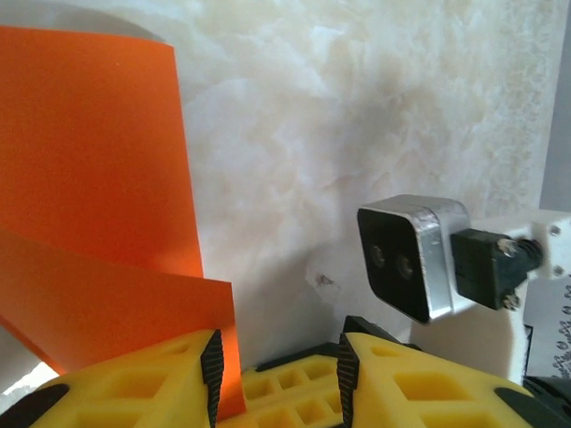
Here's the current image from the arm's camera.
**Question:** Along the viewing direction, how far away is the spot at pixel (523, 201), in inches? No need to be exact.
**Answer:** Measured from the camera, the spot at pixel (523, 201) is 18 inches away.

**Question:** Along the viewing direction, how far away is the paper at (88, 203), in inches? No need to be exact.
**Answer:** Measured from the camera, the paper at (88, 203) is 4 inches away.

**Question:** Along the viewing direction, how far away is the spot at pixel (507, 152), in inches? No need to be exact.
**Answer:** Measured from the camera, the spot at pixel (507, 152) is 15 inches away.

**Question:** Along the viewing direction, how far away is the spot at pixel (245, 355), in inches? No need to be exact.
**Answer:** Measured from the camera, the spot at pixel (245, 355) is 6 inches away.

**Question:** Along the viewing direction, how far away is the spot at pixel (182, 181), in inches? No need to be exact.
**Answer:** Measured from the camera, the spot at pixel (182, 181) is 4 inches away.

**Question:** Along the viewing direction, how far away is the spot at pixel (172, 38), in inches? No need to be exact.
**Answer:** Measured from the camera, the spot at pixel (172, 38) is 4 inches away.

**Question:** What is the distance between the paper at (88, 203) and the spot at pixel (172, 38), measured point to point, in inches? No need to be exact.
**Answer:** The distance separating the paper at (88, 203) and the spot at pixel (172, 38) is roughly 2 inches.

**Question:** Who's closer to the camera, the spot at pixel (417, 20) or the spot at pixel (185, 278)?
**Answer:** The spot at pixel (417, 20) and the spot at pixel (185, 278) differ in depth, and the closer of them is the spot at pixel (185, 278).

